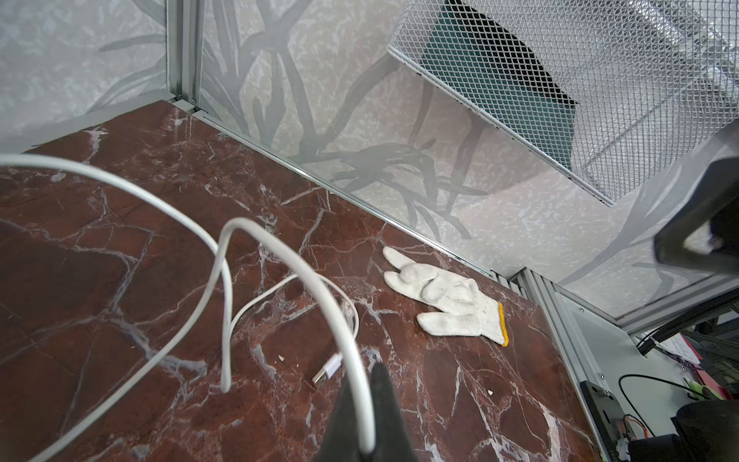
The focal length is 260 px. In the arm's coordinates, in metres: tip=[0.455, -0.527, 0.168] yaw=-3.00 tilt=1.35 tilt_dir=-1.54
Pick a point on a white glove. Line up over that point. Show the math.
White glove: pixel (470, 316)
Spot straight below the gripper: (277, 459)
Gap right in the picture ≈ 0.230 m
Gap up in the picture ≈ 0.161 m
Picture right, in the arm's axes = (cos(yaw), sin(yaw)) = (cos(-3.00), sin(-3.00)) = (-0.990, -0.141)
Picture up, in the arm's axes = (-sin(yaw), cos(yaw)) = (0.141, -0.990)
Move = gap right × picture right + gap up × picture up = 0.230 × (-0.990, -0.141) + 0.161 × (0.141, -0.990) = (-0.205, -0.192) m
New position = tip + move = (0.455, -0.527) + (-0.205, -0.192) = (0.250, -0.719) m
Length of the move = √((-0.205)² + (-0.192)²) = 0.281 m
Lined up already (within 0.02 m)? 0.281 ≥ 0.02, so no
